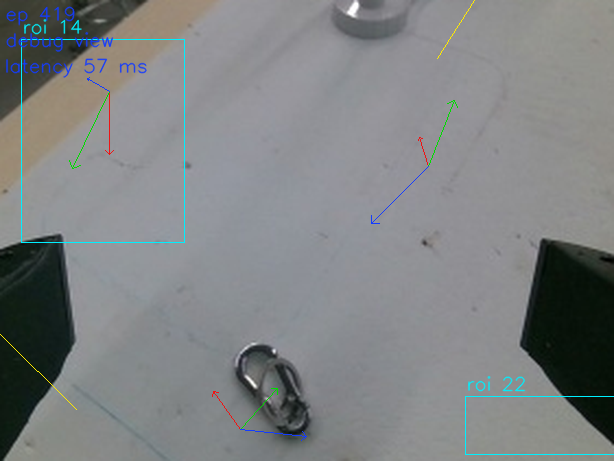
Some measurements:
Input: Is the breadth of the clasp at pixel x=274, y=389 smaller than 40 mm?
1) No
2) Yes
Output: 2
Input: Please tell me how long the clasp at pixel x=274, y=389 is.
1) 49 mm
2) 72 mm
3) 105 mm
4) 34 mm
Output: 1
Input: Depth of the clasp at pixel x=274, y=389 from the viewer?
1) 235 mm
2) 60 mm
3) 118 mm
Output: 1
